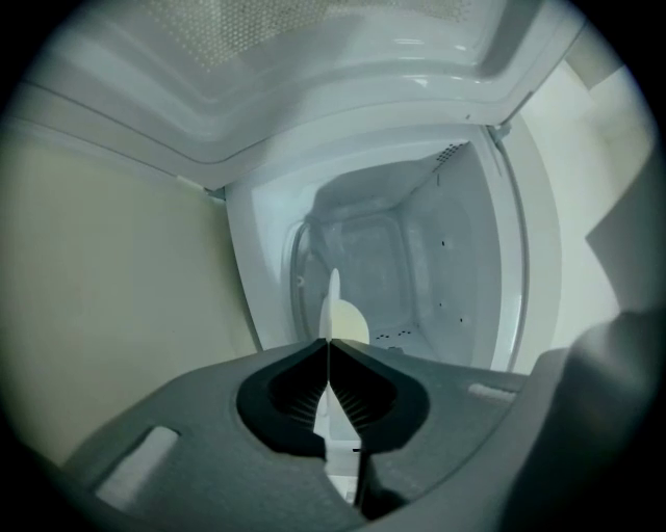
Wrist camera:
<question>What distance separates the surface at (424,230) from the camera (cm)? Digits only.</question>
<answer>24.2</answer>
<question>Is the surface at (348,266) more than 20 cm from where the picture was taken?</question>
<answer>Yep</answer>
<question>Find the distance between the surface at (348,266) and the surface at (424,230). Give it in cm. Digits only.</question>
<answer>18.2</answer>
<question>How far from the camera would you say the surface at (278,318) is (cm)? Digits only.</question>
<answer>12.2</answer>
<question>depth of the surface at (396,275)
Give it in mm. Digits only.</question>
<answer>351</answer>
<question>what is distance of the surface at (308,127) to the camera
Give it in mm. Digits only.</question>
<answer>71</answer>
